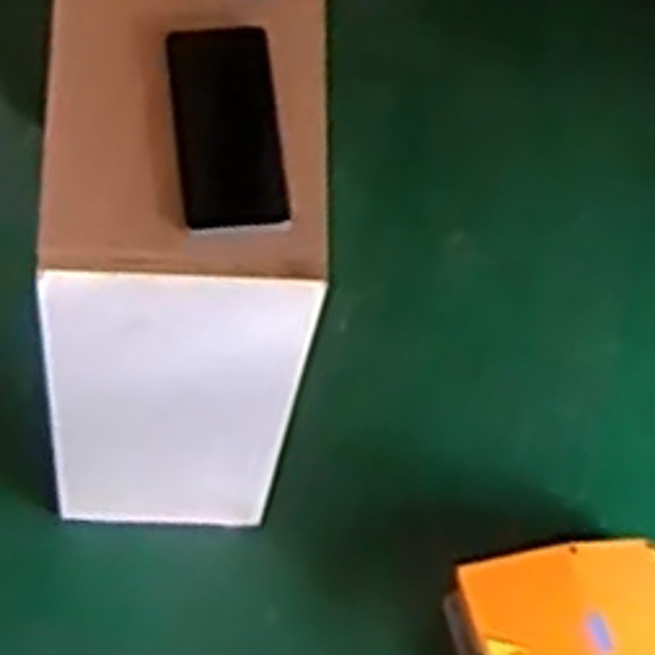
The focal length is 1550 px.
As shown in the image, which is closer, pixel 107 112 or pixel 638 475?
pixel 107 112

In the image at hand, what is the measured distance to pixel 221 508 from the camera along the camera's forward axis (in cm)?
151.4

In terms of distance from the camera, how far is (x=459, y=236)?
160.0 centimetres

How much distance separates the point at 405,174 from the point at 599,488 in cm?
37.0

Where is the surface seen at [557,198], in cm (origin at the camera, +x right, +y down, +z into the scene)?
(23.1, -13.0, 160.9)

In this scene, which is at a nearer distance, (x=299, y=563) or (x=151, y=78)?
(x=151, y=78)

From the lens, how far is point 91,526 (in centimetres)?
150.0

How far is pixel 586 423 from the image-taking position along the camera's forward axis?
1570 millimetres

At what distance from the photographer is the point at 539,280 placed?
159.6cm

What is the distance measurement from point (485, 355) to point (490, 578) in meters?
0.253

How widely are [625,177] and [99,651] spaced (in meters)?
0.710

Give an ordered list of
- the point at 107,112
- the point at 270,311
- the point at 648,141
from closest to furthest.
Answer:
1. the point at 107,112
2. the point at 270,311
3. the point at 648,141

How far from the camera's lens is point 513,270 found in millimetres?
1596

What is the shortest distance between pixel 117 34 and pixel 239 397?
481mm

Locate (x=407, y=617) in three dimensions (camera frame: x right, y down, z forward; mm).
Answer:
(77, 281, 1501)

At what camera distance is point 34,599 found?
4.894 ft

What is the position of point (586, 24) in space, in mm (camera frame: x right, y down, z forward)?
(263, -310, 1647)

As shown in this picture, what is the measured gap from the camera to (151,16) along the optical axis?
1113 millimetres

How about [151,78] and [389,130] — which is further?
[389,130]

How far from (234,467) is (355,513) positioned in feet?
0.439

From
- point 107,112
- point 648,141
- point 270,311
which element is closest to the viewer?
point 107,112

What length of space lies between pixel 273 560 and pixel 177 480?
4.85 inches

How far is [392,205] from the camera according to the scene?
63.00 inches
